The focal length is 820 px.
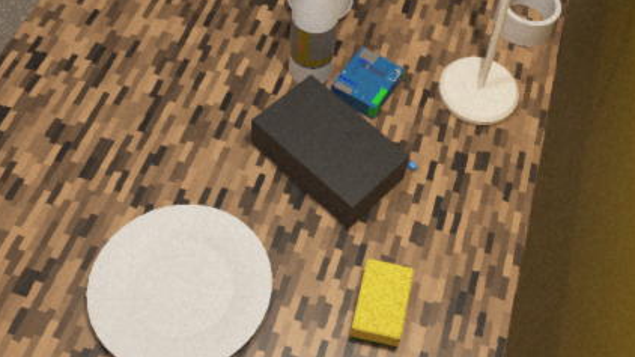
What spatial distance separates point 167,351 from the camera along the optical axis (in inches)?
37.00

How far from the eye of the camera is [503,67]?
1161 millimetres

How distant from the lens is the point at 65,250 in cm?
100.4

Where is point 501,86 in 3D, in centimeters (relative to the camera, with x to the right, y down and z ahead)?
(26.0, -12.9, 113.8)

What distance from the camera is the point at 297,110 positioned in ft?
3.449

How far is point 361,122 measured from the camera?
1.047 metres

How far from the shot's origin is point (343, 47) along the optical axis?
1.180m

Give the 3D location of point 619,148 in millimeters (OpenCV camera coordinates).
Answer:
(428, -41, 1134)

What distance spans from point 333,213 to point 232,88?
0.235 meters

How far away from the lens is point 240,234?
101.1 centimetres

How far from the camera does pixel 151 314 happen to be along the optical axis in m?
0.967

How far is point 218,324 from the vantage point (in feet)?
3.157

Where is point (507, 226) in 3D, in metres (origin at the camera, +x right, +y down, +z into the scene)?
(0.245, 0.062, 1.048)
